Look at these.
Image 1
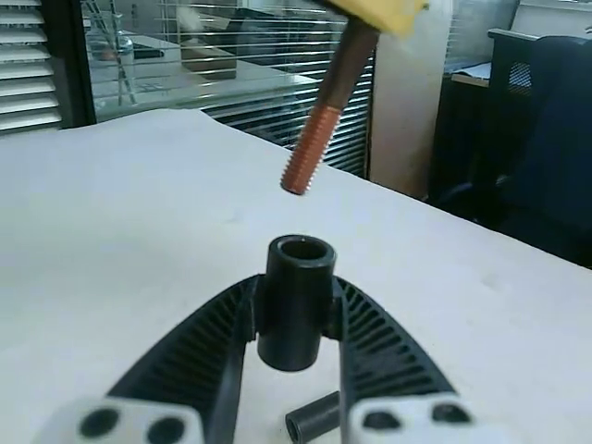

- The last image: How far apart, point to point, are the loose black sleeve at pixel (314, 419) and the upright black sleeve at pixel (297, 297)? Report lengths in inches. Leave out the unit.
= 5.6
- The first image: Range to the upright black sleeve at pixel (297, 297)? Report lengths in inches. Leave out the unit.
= 4.7
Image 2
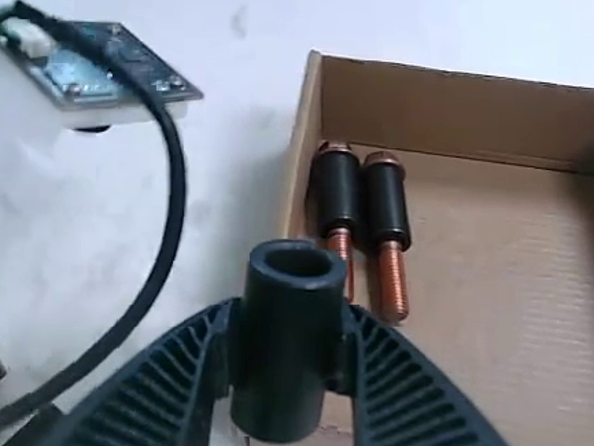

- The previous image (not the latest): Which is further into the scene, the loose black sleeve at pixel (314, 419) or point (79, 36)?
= point (79, 36)
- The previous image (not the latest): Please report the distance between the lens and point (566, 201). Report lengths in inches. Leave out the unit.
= 21.0
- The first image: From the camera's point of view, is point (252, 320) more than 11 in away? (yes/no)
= no
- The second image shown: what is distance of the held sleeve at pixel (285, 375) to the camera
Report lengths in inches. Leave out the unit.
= 4.8
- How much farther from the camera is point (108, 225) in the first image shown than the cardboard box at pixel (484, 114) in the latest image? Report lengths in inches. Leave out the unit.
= 5.9
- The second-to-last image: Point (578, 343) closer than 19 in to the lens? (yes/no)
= yes
